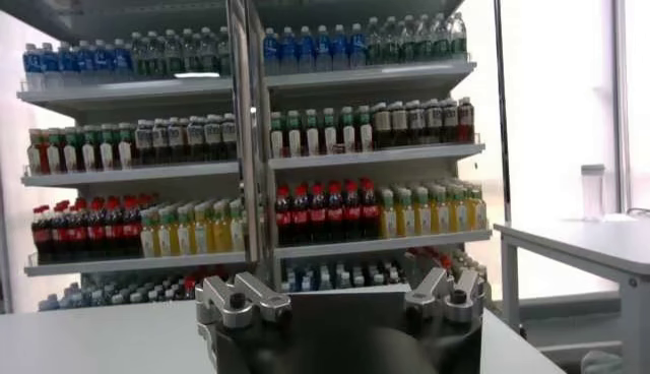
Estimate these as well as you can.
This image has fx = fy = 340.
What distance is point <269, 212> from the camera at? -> Roughly 134.0 centimetres from the viewpoint.
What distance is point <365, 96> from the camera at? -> Roughly 160.4 centimetres from the viewpoint.
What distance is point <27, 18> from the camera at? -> Roughly 140.1 centimetres from the viewpoint.
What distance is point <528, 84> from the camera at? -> Roughly 188.2 centimetres from the viewpoint.
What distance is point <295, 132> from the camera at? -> Roughly 134.6 centimetres from the viewpoint.
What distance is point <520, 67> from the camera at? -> Roughly 187.5 centimetres from the viewpoint.
